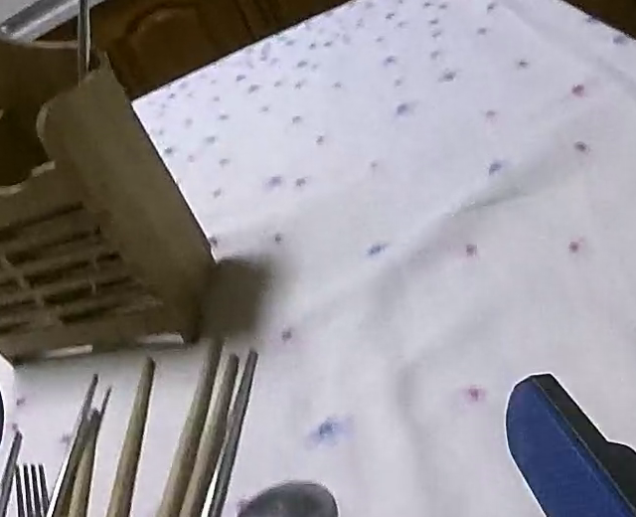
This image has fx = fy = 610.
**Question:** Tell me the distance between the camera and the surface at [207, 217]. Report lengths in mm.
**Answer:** 388

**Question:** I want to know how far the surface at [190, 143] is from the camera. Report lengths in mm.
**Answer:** 481

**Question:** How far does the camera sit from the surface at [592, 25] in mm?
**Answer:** 363

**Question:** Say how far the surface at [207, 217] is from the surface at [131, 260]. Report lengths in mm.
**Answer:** 119

